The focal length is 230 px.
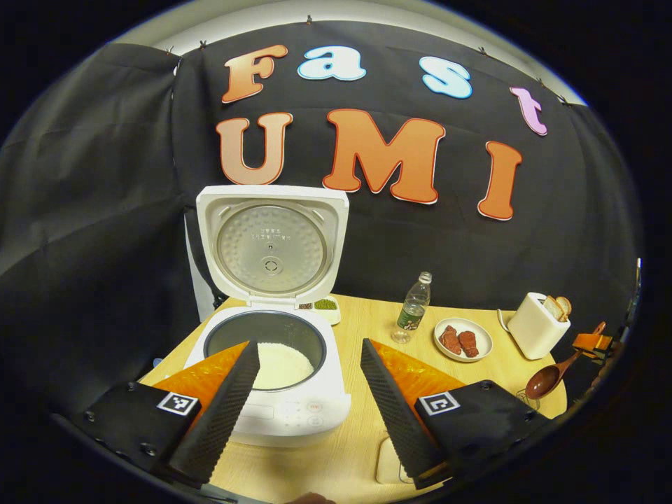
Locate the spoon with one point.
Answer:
(547, 378)

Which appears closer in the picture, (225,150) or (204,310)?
(225,150)

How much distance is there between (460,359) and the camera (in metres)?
0.454

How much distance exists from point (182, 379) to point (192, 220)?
38.90 inches

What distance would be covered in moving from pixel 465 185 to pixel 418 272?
0.361 m

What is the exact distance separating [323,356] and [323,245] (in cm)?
20.2

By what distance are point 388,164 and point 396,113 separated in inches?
7.46

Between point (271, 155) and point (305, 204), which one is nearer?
point (305, 204)

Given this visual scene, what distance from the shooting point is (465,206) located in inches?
23.73

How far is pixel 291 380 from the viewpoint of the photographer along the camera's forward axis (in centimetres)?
33.8

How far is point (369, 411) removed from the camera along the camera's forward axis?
336mm

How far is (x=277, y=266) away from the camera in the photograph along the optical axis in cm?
38.7

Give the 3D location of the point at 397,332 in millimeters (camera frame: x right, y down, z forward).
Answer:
(170, 239, 542)

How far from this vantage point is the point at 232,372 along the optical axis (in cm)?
9.2

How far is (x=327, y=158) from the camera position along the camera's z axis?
0.634 m

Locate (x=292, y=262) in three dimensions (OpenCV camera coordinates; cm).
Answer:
(-7.5, 2.2, 38.5)

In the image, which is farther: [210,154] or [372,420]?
[210,154]

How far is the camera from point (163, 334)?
2.462 feet

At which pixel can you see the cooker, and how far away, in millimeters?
[271, 363], 376 millimeters
